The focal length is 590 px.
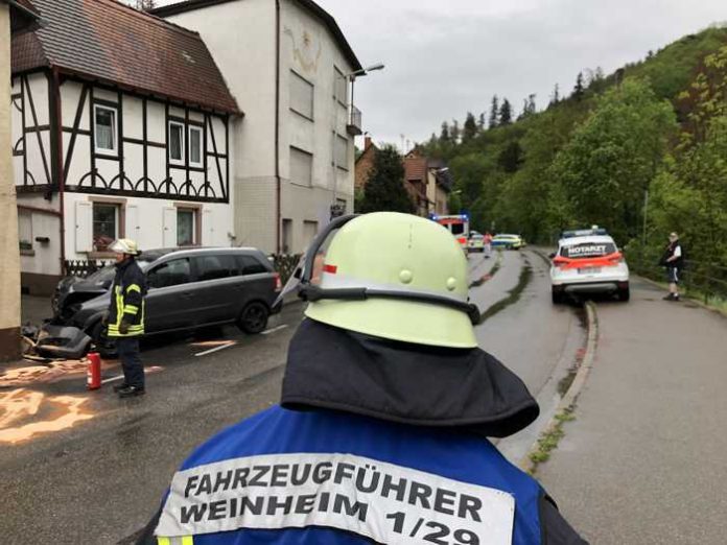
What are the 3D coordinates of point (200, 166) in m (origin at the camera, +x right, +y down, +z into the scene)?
(-6.06, -3.93, 21.81)

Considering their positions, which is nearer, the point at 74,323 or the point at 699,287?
the point at 74,323

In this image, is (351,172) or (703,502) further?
(351,172)

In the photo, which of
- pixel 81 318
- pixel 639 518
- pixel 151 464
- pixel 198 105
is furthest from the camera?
pixel 198 105

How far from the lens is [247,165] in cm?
2348

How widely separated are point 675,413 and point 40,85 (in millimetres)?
17796

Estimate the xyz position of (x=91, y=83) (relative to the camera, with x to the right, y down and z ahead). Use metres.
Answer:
(-8.08, -5.63, 17.47)

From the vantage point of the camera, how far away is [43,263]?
17016mm

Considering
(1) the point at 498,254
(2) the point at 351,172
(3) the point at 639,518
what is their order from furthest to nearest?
(1) the point at 498,254
(2) the point at 351,172
(3) the point at 639,518

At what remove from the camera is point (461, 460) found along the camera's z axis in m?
1.13

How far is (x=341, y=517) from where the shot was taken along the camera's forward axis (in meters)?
1.13

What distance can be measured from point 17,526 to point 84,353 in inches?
244

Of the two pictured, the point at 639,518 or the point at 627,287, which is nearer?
the point at 639,518

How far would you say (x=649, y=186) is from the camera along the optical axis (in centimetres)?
2456

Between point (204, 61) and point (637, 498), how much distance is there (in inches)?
913

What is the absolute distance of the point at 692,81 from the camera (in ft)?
56.4

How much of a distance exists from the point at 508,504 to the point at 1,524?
4.14 metres

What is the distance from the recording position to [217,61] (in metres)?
23.9

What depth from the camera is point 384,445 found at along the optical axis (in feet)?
3.75

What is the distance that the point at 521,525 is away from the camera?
3.65ft

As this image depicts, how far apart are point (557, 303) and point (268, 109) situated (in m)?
13.3

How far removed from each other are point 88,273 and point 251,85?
1056 centimetres

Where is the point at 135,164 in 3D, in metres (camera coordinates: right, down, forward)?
(-7.38, -3.49, 19.00)
